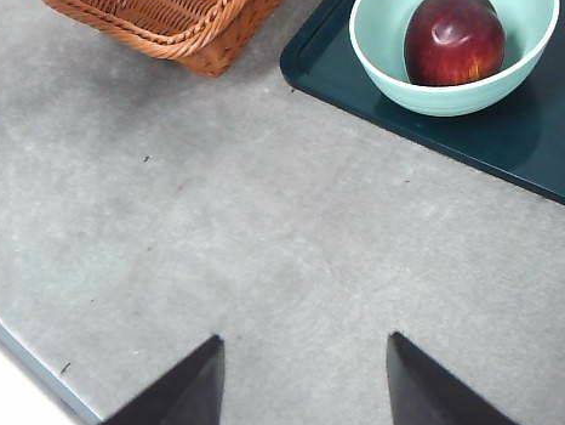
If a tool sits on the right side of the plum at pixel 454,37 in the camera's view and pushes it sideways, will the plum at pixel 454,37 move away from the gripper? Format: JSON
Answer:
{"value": "no"}
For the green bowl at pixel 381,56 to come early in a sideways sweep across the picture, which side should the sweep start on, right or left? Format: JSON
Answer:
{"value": "right"}
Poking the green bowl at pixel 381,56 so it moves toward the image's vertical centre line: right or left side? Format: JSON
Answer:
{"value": "right"}
